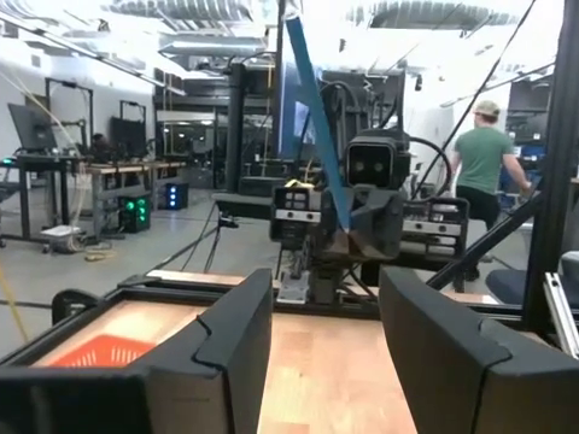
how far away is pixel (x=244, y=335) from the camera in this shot Around 0.069m.
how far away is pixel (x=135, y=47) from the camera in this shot Around 5.503m.
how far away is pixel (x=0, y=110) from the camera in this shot Around 5.043m.
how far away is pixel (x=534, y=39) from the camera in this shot Around 4.647m.
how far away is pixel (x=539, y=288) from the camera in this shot Around 0.638m.
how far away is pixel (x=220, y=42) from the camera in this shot Around 5.492m.
